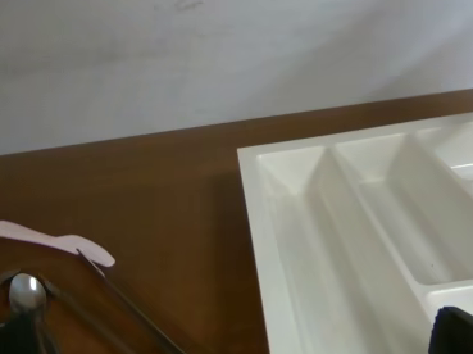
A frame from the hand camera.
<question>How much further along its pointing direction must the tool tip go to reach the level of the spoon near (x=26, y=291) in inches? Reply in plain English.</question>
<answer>Ignoring sideways offset, the spoon near (x=26, y=291) is ahead of the fingertips along the tool axis by 7.8 inches.</answer>
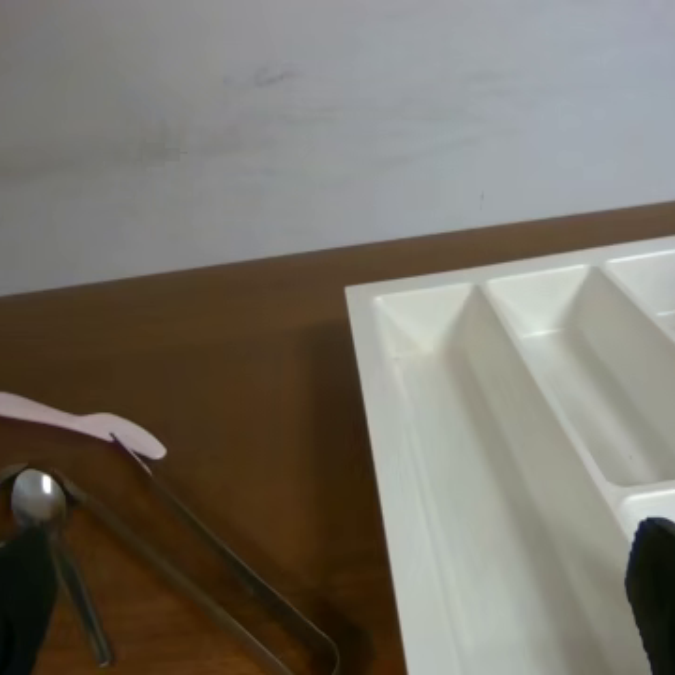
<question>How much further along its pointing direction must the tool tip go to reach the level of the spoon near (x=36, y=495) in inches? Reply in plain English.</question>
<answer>Ignoring sideways offset, the spoon near (x=36, y=495) is ahead of the fingertips along the tool axis by 7.8 inches.</answer>
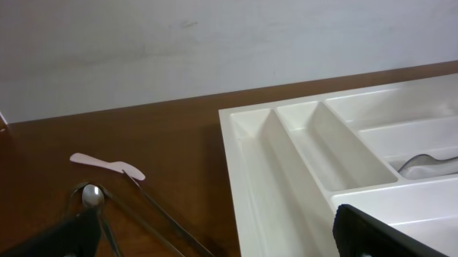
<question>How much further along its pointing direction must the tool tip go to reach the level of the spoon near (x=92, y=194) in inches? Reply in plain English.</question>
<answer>Ignoring sideways offset, the spoon near (x=92, y=194) is ahead of the fingertips along the tool axis by 7.8 inches.</answer>
